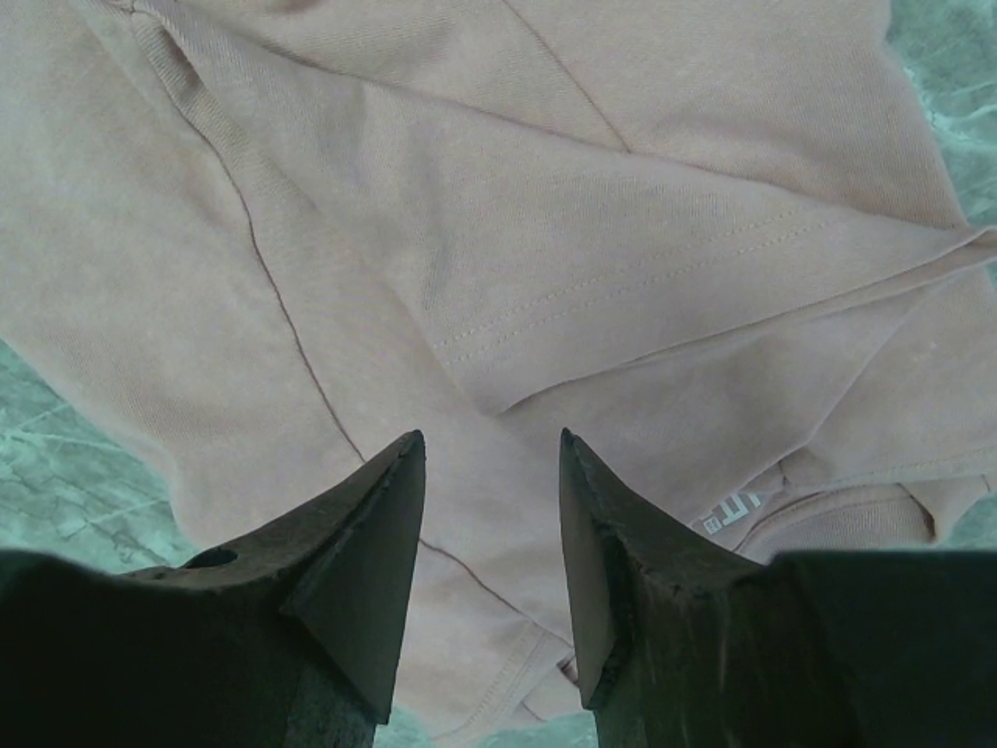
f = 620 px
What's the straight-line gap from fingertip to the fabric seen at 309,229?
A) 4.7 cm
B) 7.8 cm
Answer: B) 7.8 cm
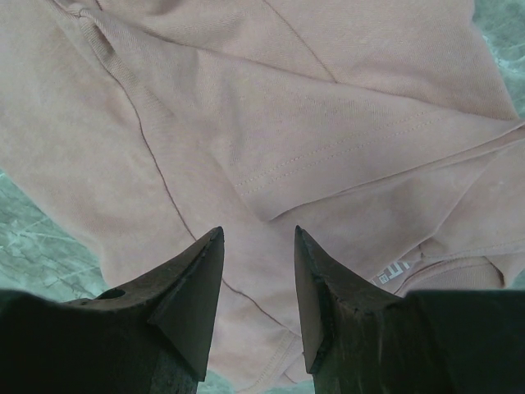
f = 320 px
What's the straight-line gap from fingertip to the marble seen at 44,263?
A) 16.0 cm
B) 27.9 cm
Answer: A) 16.0 cm
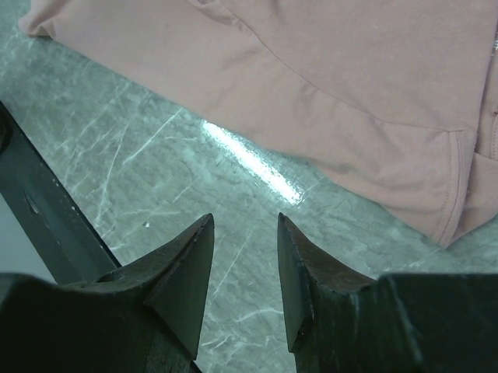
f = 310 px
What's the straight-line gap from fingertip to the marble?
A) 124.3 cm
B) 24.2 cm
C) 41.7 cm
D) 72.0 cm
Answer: B) 24.2 cm
